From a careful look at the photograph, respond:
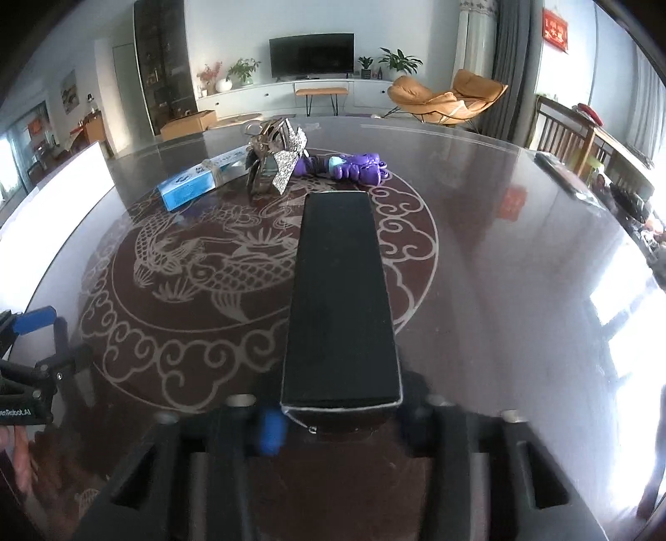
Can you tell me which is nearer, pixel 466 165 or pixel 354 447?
pixel 354 447

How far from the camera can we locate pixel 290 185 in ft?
0.80

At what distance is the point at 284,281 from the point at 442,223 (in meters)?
0.14

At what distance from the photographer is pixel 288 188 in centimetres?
24.0

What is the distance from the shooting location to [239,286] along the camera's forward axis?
0.527 feet

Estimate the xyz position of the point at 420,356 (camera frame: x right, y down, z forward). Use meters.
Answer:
(0.045, 0.037, 0.130)

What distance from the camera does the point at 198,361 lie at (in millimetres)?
127

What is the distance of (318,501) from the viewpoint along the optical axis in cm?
8.4

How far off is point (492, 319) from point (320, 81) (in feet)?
8.89

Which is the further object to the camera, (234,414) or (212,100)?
(212,100)

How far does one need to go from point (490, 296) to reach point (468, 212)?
0.10 m

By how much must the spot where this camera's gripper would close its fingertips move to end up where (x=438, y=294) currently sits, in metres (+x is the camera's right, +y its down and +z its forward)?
(0.064, -0.032, 0.027)

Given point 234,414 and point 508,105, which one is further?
point 508,105

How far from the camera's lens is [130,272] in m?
0.17

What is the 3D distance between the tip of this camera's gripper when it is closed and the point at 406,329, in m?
0.04

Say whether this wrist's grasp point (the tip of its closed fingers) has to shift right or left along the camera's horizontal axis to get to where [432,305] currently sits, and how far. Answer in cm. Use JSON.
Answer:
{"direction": "right", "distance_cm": 5.7}

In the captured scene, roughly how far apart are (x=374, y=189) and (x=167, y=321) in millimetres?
212

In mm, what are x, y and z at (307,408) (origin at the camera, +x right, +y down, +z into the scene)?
(-8, 32, 63)

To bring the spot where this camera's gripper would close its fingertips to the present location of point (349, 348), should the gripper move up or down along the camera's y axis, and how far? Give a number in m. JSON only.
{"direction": "up", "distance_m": 0.019}

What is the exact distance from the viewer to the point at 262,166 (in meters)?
0.21

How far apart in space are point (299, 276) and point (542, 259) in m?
0.22

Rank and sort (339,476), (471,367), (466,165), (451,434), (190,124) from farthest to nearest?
(190,124)
(466,165)
(471,367)
(339,476)
(451,434)

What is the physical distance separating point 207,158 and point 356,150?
22.7cm

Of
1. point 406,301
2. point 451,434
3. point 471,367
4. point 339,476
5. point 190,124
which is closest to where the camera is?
point 451,434

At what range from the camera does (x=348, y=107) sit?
2.12m

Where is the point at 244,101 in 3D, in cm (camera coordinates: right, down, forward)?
(-98.1, -195.8, 207.1)

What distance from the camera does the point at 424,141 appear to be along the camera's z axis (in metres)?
0.35
